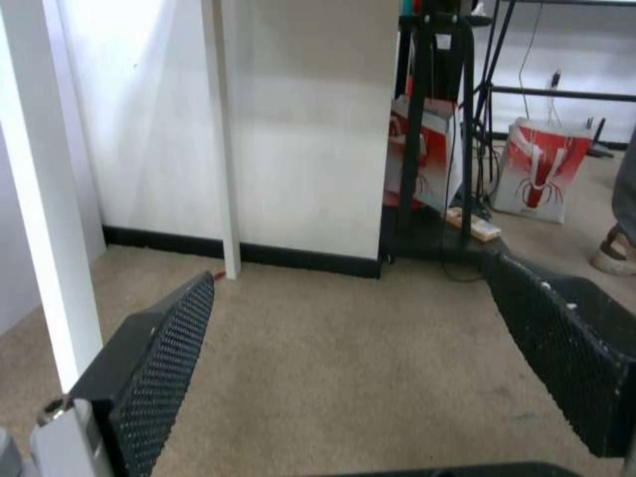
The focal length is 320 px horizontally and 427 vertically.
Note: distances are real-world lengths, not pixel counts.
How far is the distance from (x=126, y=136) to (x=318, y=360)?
29.74 inches

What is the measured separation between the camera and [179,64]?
866 millimetres

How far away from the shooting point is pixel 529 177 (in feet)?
4.593

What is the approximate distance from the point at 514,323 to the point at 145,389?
0.344ft

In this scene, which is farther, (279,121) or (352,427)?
(279,121)

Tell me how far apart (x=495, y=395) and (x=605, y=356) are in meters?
0.724

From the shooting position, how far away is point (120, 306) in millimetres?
840

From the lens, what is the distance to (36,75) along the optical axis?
1.094 feet

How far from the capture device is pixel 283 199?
3.141 feet

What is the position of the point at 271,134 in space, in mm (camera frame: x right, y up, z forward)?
(-133, 231, 897)

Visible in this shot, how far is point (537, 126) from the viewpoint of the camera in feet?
4.508

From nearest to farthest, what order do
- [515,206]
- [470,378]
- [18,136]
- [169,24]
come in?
[18,136], [470,378], [169,24], [515,206]

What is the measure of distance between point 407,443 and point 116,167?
99.4 cm

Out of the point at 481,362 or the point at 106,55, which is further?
the point at 106,55

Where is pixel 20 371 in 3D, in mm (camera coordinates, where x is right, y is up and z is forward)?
(-632, -199, 665)

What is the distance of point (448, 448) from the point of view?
0.583m

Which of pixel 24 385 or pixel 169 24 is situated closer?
pixel 24 385

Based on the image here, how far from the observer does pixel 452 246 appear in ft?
3.351

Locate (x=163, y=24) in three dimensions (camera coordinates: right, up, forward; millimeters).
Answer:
(-415, 439, 837)

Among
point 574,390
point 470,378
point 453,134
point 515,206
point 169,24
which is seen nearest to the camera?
point 574,390

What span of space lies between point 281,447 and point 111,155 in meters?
0.847

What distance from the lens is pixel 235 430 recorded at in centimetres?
58.6

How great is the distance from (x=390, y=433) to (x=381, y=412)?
4.0 centimetres
